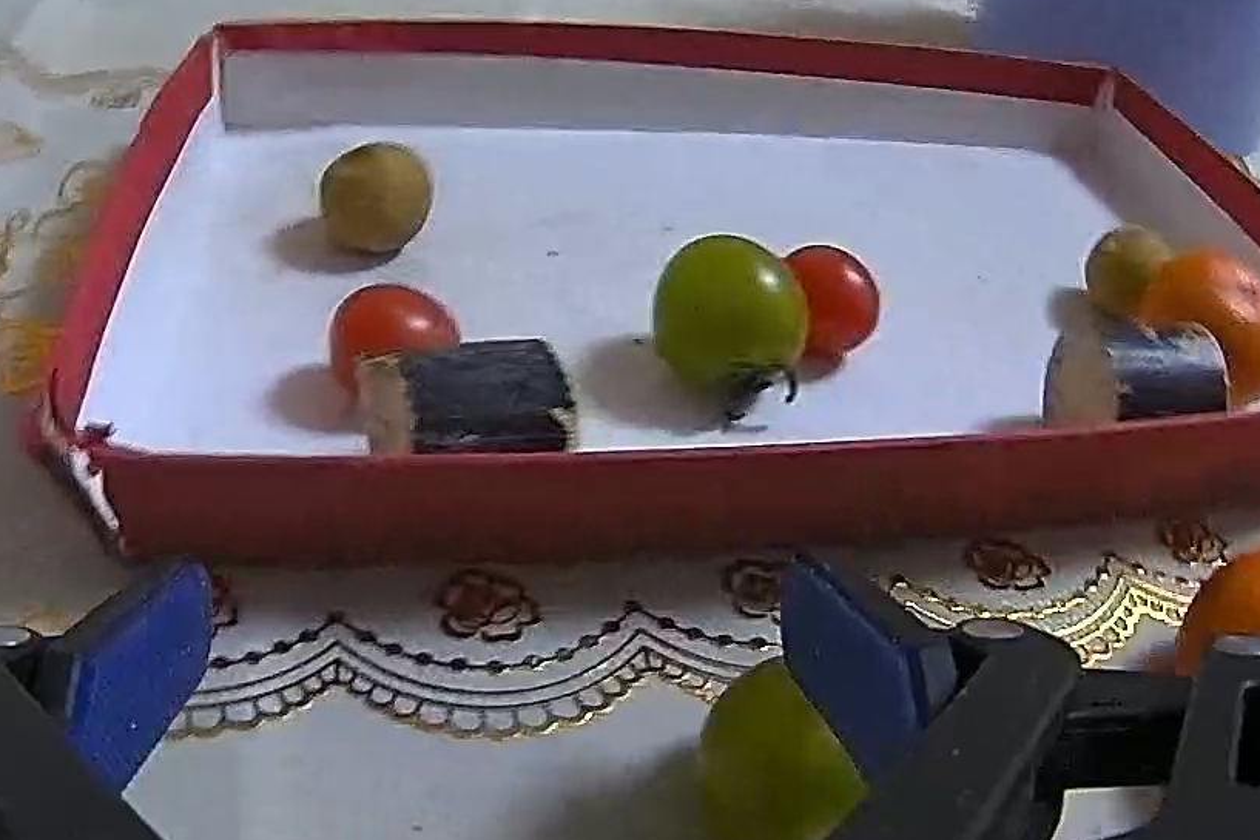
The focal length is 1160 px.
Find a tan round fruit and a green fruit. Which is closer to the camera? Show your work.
Tan round fruit: at (375, 193), depth: about 28.4 cm
Green fruit: at (727, 304), depth: about 24.2 cm
Comparison: 24.2 < 28.4
Closer: green fruit
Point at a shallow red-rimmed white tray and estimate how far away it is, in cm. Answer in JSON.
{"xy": [582, 151], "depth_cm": 35.1}
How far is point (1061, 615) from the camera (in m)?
0.203
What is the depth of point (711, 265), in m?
0.245
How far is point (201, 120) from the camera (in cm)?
32.3
